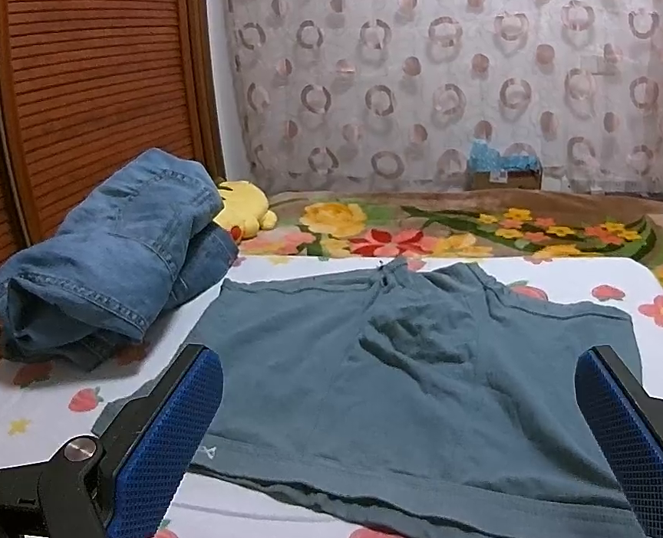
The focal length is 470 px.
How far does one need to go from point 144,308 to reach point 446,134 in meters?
1.868

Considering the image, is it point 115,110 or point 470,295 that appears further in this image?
point 115,110

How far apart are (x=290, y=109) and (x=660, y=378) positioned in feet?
7.085

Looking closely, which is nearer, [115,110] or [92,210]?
[92,210]

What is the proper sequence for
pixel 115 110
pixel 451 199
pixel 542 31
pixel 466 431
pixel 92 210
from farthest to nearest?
pixel 542 31, pixel 451 199, pixel 115 110, pixel 92 210, pixel 466 431

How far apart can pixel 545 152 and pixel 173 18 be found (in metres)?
1.581

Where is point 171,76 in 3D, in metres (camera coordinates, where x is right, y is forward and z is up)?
(-0.478, 1.270, 0.541)

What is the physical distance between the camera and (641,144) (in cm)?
171.3

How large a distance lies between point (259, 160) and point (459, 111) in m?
1.013

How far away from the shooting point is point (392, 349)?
1.154ft

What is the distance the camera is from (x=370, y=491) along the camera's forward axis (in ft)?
0.799

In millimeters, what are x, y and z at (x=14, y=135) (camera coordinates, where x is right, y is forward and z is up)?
(-647, 794, 245)

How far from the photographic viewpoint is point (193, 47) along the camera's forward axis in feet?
4.371

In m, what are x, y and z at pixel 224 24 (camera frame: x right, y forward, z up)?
(-0.565, 2.145, 1.191)

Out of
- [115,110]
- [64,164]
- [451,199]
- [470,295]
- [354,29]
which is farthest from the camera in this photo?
[354,29]

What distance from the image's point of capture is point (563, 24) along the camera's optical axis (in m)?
1.662

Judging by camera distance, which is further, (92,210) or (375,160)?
(375,160)

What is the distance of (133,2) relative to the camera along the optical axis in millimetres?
1054

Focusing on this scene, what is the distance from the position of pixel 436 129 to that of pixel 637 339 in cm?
186.3

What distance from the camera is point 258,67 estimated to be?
7.163 ft

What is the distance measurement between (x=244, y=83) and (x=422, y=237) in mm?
1464

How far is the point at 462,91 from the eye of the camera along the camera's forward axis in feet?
6.359

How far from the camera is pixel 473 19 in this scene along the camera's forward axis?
1.790m
